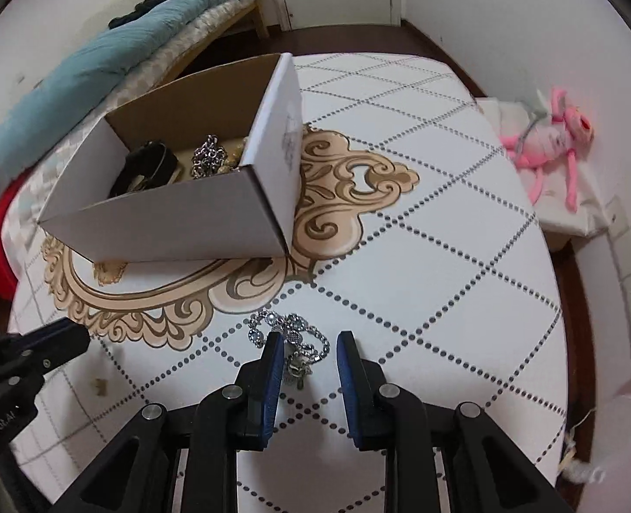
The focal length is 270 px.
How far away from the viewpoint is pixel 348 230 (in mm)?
153

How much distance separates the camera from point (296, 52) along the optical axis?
1.253 meters

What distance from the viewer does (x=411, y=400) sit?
0.070 metres

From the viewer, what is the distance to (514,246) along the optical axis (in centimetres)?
13.6

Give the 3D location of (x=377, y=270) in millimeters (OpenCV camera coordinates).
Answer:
(33, 7, 141)

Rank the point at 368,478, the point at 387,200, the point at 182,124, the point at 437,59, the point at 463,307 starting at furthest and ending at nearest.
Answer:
the point at 437,59, the point at 182,124, the point at 387,200, the point at 463,307, the point at 368,478

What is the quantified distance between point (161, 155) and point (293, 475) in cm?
23.9

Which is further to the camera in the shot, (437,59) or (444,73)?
(437,59)

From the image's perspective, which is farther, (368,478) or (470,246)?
(470,246)

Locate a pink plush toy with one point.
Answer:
[547, 137]

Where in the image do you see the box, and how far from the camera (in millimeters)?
(172, 220), 116 millimeters

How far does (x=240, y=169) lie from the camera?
89mm

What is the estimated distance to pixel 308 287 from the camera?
141 millimetres

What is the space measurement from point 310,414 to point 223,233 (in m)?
0.098

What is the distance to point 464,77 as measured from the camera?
2.944 ft

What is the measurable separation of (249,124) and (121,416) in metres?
0.231

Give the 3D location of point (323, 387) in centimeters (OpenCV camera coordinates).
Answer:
(0.4, 6.2, 11.7)

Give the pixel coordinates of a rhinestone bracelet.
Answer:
[288, 329]

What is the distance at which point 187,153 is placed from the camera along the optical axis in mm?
206

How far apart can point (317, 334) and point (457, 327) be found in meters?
0.072
